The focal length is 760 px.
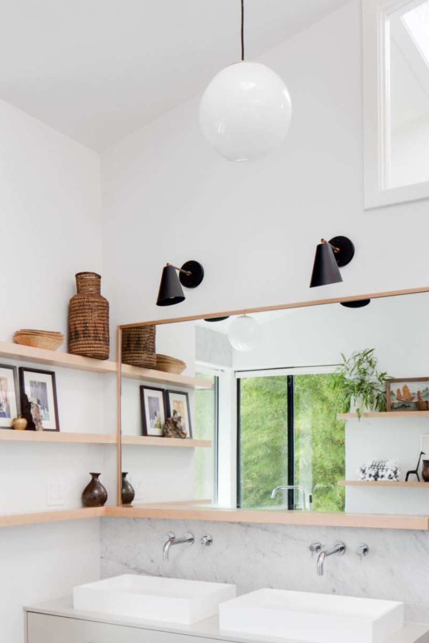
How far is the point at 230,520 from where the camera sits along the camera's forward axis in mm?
3161

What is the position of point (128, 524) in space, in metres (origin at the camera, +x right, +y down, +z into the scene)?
(-0.41, 0.97, 3.54)

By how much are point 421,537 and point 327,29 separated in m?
2.07

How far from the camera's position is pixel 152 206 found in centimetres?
366

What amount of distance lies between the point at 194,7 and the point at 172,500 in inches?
80.7

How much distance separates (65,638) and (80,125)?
7.46 ft

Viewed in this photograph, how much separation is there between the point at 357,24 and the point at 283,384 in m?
1.48

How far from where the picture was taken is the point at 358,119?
10.4 feet

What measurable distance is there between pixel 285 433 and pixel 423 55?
1590 mm

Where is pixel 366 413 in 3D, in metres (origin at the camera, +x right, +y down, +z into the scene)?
(0.59, 0.36, 2.99)

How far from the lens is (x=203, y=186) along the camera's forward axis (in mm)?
3521

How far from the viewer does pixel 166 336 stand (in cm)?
353

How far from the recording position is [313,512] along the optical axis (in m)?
2.99

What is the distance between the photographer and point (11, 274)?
10.3 feet

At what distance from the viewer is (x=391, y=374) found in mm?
2963

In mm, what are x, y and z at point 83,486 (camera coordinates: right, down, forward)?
(-617, 776, 3478)

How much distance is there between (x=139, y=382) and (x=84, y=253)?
0.68 meters

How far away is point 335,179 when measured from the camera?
3201 millimetres
